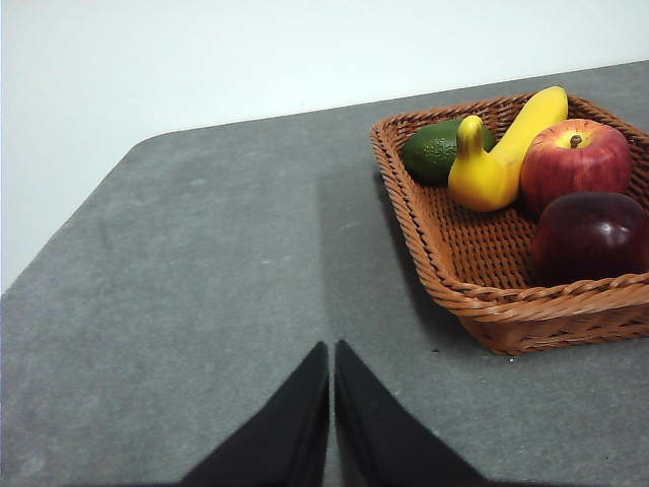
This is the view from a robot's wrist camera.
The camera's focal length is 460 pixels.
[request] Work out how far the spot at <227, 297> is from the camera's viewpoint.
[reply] Approx. 13.8 inches.
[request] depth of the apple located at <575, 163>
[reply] Approx. 12.0 inches.
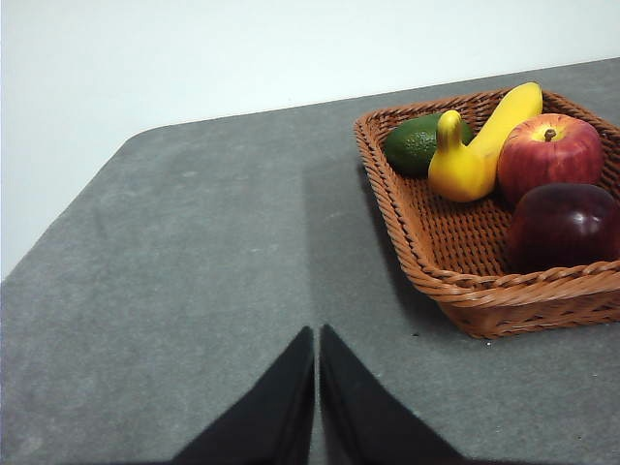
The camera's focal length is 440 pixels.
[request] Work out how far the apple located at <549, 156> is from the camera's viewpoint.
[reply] Approx. 12.0 inches.
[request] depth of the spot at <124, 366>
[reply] Approx. 11.4 inches.
